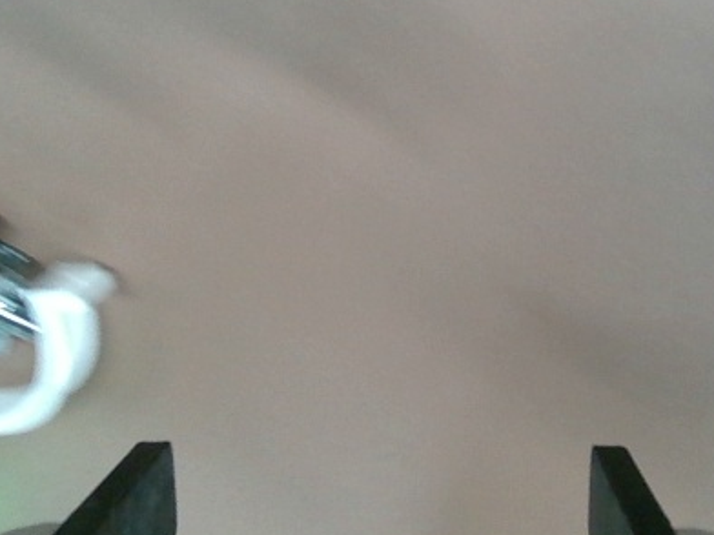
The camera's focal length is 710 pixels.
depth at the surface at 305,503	16.0 inches
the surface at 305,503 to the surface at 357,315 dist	5.5 inches
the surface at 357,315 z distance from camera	12.7 inches
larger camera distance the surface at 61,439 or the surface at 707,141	the surface at 61,439
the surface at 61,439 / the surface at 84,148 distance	7.7 inches
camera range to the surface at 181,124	11.5 inches
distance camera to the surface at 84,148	12.3 inches
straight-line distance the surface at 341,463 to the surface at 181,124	7.6 inches
